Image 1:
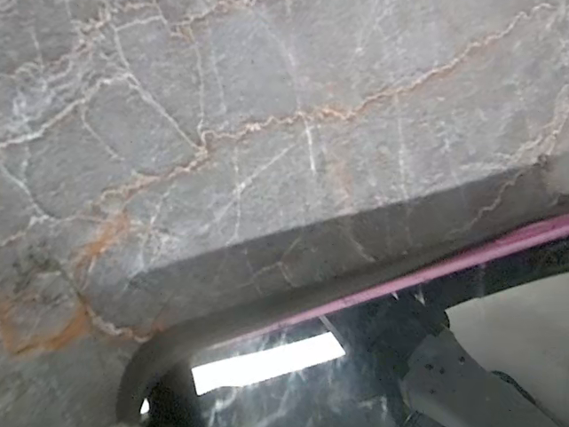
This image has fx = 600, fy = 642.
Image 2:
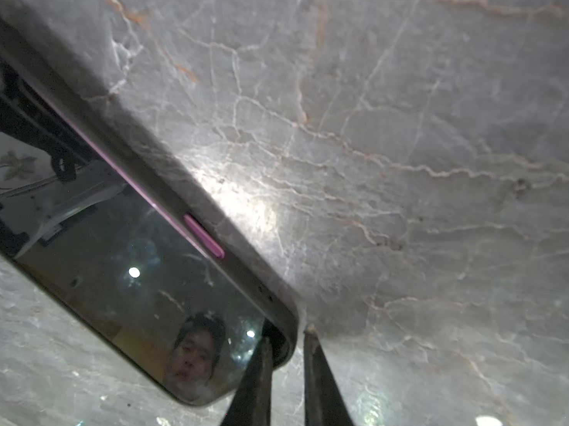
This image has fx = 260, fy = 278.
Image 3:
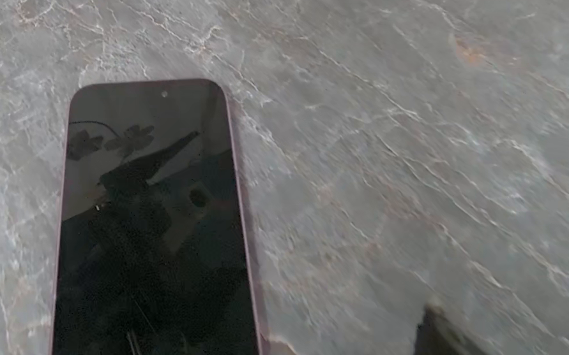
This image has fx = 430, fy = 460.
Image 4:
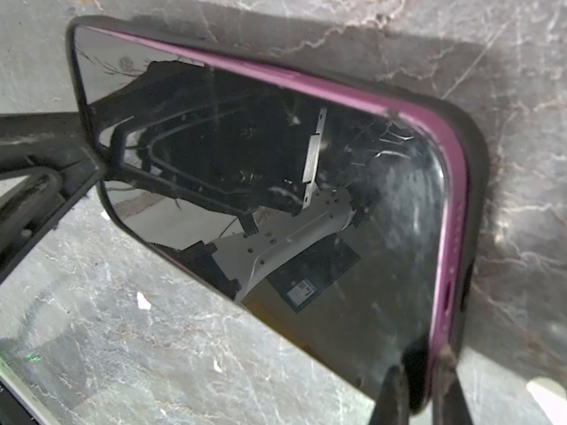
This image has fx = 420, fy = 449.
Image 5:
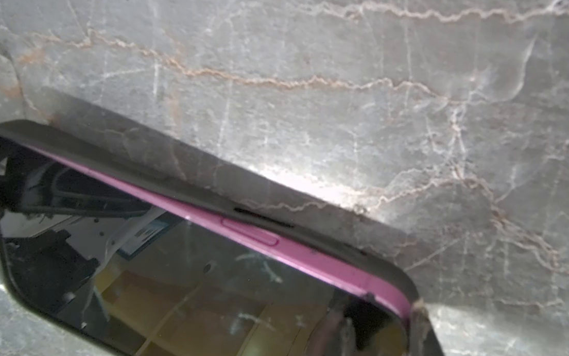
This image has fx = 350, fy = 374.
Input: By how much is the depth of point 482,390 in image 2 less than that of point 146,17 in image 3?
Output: 4.6 inches
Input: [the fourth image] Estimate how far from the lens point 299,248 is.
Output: 4.5 inches
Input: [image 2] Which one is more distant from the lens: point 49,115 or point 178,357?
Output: point 178,357
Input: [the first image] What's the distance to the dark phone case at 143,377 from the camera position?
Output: 4.2 inches
